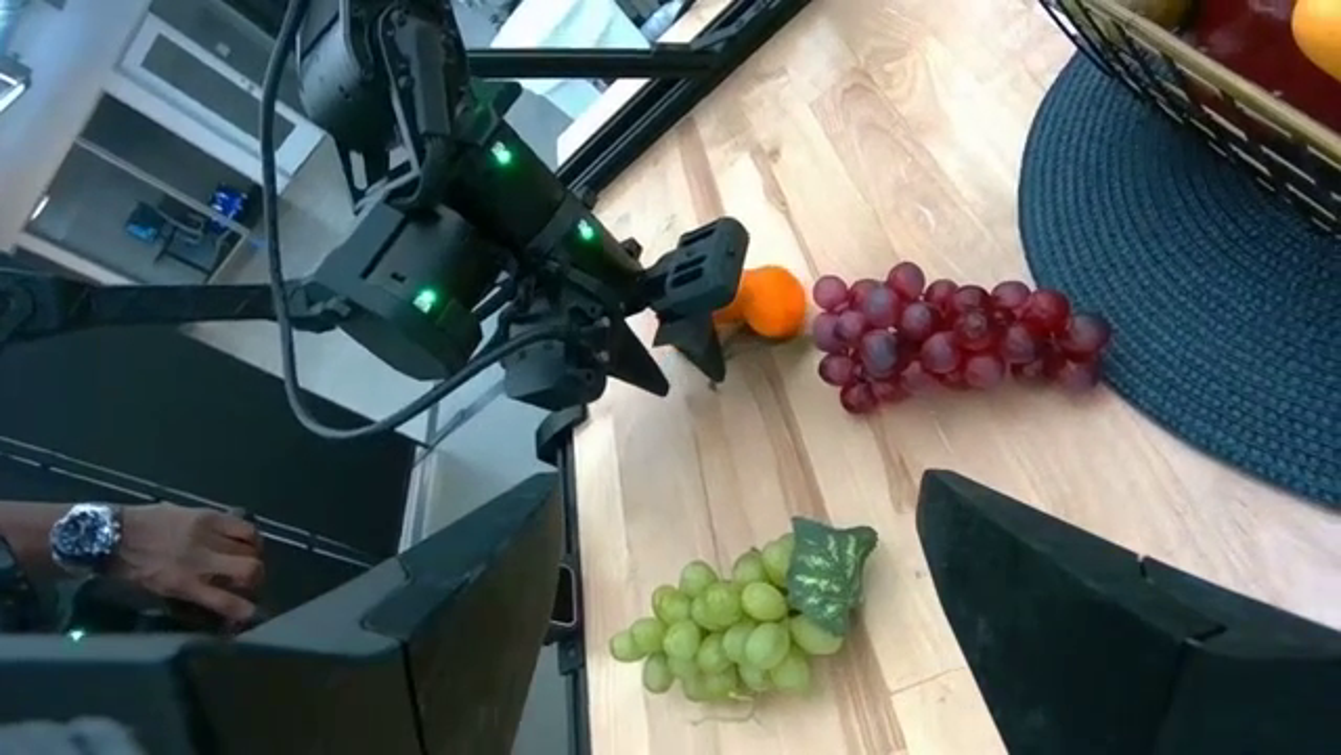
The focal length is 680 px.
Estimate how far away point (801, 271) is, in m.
0.447
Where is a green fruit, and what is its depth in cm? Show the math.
Pixel: (822, 642)
Edges: (789, 624), (834, 651)
Apparent size = sqrt((834 - 789)^2 + (651 - 624)^2) = 52 px
True size: about 2.2 cm
Distance from the camera = focal length * true size / apparent size = 680 * 2.2 / 52 = 28.8 cm
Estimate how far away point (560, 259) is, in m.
0.351
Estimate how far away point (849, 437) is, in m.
0.364
